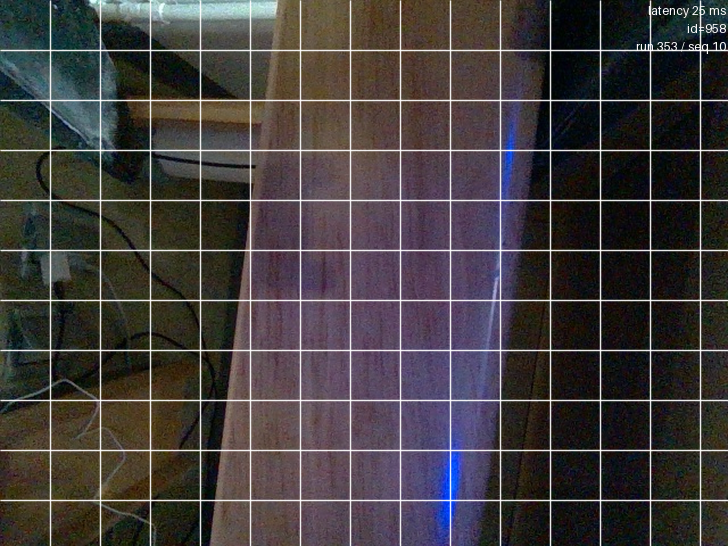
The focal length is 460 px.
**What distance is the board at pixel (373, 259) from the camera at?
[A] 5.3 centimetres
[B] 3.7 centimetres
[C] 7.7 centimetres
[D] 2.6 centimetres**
C

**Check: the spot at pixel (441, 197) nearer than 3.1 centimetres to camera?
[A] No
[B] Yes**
A

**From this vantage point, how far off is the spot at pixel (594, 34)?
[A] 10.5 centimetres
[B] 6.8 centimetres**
B

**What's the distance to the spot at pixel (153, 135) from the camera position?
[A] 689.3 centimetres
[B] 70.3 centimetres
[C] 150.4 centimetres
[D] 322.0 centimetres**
B

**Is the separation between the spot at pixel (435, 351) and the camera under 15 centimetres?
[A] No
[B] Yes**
B

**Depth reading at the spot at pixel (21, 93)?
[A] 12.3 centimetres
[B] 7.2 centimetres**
B

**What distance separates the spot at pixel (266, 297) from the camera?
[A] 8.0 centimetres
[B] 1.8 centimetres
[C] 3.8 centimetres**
A

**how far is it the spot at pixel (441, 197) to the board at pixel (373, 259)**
1.5 centimetres.

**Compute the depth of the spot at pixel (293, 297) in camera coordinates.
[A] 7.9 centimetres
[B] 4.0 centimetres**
A

